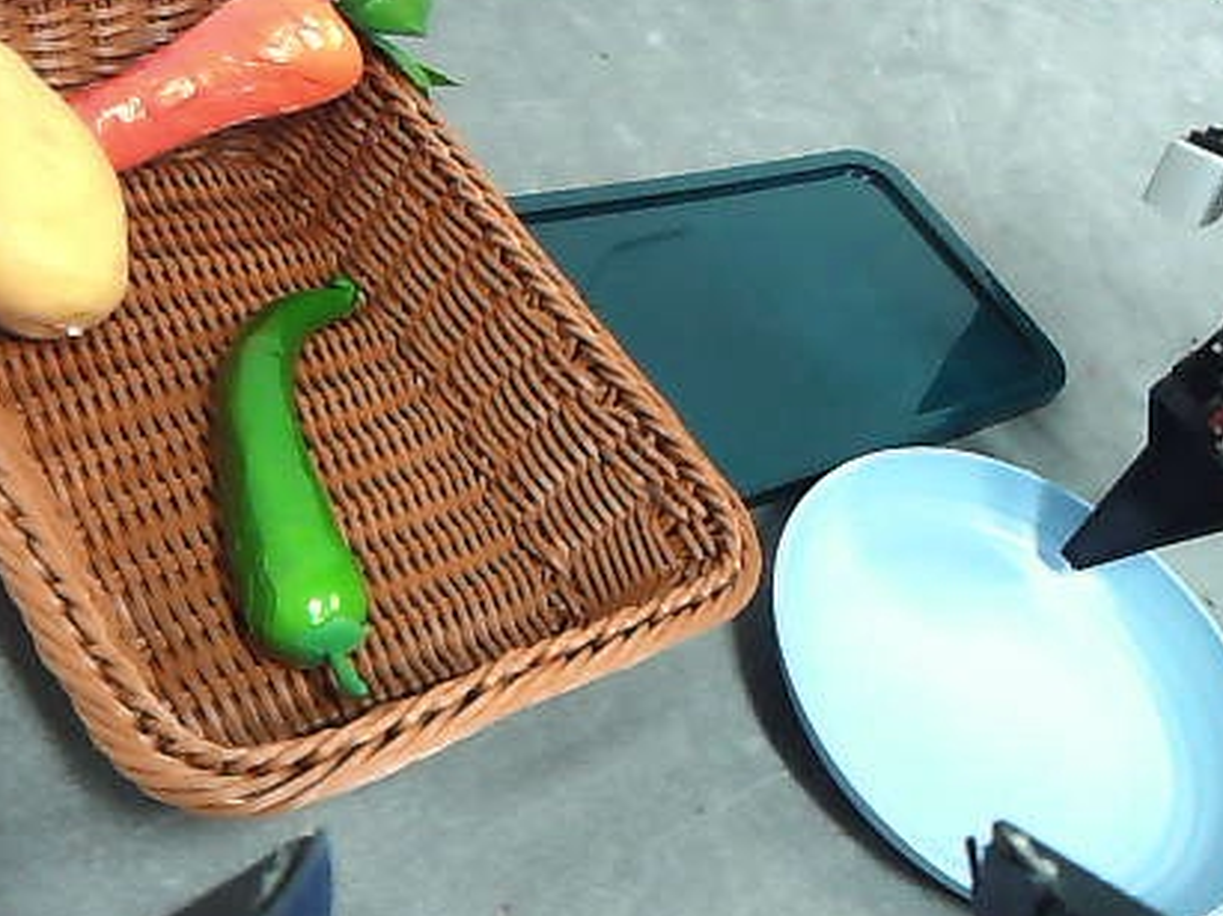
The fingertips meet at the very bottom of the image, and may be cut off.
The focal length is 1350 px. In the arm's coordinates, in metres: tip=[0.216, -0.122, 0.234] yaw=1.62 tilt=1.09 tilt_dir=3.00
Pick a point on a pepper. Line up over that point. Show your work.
Pepper: pixel (284, 495)
Where the gripper would land: below the image
Gap right in the image ≈ -0.047 m
Gap up in the image ≈ 0.197 m
Image right, in the arm's axes = (cos(yaw), sin(yaw)) = (cos(1.62), sin(1.62)) = (-0.049, 0.999)
Image up, in the arm's axes = (-sin(yaw), cos(yaw)) = (-0.999, -0.049)
Move = gap right × image right + gap up × image up = -0.047 × (-0.049, 0.999) + 0.197 × (-0.999, -0.049) = (-0.195, -0.057) m
Goal = tip + move = (0.216, -0.122) + (-0.195, -0.057) = (0.021, -0.179) m
Length of the move = √((-0.195)² + (-0.057)²) = 0.203 m
Already lined up (within 0.02 m)? 0.203 ≥ 0.02, so no
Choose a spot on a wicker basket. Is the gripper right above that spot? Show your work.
Wicker basket: pixel (581, 584)
Where the gripper would land: below the image
Gap right in the image ≈ 0.044 m
Gap up in the image ≈ 0.210 m
Image right, in the arm's axes = (cos(yaw), sin(yaw)) = (cos(1.62), sin(1.62)) = (-0.049, 0.999)
Image up, in the arm's axes = (-sin(yaw), cos(yaw)) = (-0.999, -0.049)
Move = gap right × image right + gap up × image up = 0.044 × (-0.049, 0.999) + 0.210 × (-0.999, -0.049) = (-0.212, 0.034) m
Goal = tip + move = (0.216, -0.122) + (-0.212, 0.034) = (0.004, -0.088) m
Length of the move = √((-0.212)² + 0.034²) = 0.215 m
Lined up (within 0.02 m)? 0.215 ≥ 0.02, so no
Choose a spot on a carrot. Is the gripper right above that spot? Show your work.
Carrot: pixel (215, 69)
Where the gripper would land: below the image
Gap right in the image ≈ -0.097 m
Gap up in the image ≈ 0.347 m
Image right, in the arm's axes = (cos(yaw), sin(yaw)) = (cos(1.62), sin(1.62)) = (-0.049, 0.999)
Image up, in the arm's axes = (-sin(yaw), cos(yaw)) = (-0.999, -0.049)
Move = gap right × image right + gap up × image up = -0.097 × (-0.049, 0.999) + 0.347 × (-0.999, -0.049) = (-0.342, -0.114) m
Goal = tip + move = (0.216, -0.122) + (-0.342, -0.114) = (-0.126, -0.236) m
Length of the move = √((-0.342)² + (-0.114)²) = 0.360 m
Lined up (within 0.02 m)? 0.360 ≥ 0.02, so no
